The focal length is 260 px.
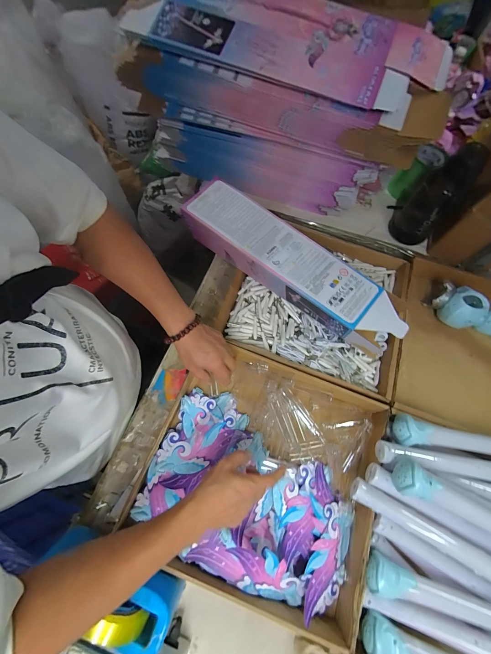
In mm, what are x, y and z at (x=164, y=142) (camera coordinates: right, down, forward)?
(-205, -465, 650)

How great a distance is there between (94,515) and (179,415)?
0.207m

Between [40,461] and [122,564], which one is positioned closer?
[40,461]

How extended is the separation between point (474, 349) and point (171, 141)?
0.866 metres

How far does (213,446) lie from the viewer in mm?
475

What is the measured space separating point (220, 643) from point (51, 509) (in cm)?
62.9

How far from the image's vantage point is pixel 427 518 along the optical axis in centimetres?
40.8

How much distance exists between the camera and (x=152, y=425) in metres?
0.501

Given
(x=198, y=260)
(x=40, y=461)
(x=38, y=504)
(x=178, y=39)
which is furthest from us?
(x=198, y=260)

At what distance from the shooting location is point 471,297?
1.824 feet

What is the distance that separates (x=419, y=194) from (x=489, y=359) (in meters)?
0.415

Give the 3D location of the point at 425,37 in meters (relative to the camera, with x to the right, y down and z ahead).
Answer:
(0.323, -0.519, 0.463)

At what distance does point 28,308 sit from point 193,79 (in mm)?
529

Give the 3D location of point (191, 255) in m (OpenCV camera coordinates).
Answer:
(-0.259, -0.345, 1.248)

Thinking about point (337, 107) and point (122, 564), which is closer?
point (122, 564)

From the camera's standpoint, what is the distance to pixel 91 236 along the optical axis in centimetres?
33.4

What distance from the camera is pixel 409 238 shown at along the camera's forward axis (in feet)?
2.256

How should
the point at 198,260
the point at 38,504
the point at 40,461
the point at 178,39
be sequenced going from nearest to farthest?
the point at 40,461 < the point at 178,39 < the point at 38,504 < the point at 198,260

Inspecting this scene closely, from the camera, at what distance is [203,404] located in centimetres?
50.6

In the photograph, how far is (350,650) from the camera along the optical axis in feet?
1.194

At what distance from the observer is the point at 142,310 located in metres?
0.740

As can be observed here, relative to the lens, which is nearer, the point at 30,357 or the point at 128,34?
the point at 30,357

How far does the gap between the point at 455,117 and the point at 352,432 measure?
3.304 ft
